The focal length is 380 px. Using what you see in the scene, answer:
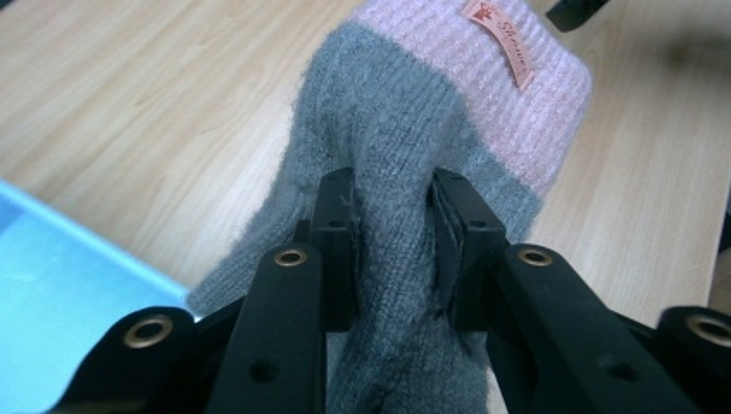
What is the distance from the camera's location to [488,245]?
74 millimetres

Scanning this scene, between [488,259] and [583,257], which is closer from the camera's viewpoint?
[488,259]

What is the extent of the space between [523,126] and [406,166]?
0.040 m

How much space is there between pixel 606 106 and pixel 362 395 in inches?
11.82

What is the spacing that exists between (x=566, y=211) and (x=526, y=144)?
7.00 inches

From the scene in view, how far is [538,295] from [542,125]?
6.1 centimetres

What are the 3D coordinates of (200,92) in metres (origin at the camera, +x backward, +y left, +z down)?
(-0.299, 0.132, -0.092)

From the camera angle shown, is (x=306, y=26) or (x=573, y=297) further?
(x=306, y=26)

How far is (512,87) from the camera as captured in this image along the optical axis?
0.103 m

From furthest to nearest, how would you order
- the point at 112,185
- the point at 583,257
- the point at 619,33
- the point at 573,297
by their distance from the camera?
the point at 619,33 → the point at 112,185 → the point at 583,257 → the point at 573,297

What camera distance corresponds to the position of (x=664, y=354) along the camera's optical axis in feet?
0.201

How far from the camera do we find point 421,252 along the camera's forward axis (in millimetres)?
89

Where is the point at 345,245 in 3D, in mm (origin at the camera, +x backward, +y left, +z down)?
(-72, 4, 7)

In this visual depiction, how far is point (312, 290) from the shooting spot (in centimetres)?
6.2

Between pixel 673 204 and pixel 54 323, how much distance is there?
41.0cm

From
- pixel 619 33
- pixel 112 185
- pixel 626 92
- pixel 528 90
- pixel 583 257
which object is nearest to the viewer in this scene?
pixel 528 90

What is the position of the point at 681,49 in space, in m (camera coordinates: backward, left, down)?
(-0.312, -0.265, -0.133)

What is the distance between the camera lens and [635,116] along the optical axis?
284mm

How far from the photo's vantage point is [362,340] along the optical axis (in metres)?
0.091

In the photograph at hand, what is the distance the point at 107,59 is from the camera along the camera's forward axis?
1.034 ft

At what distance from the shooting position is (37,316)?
0.228 m

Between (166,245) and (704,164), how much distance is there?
38.1 cm
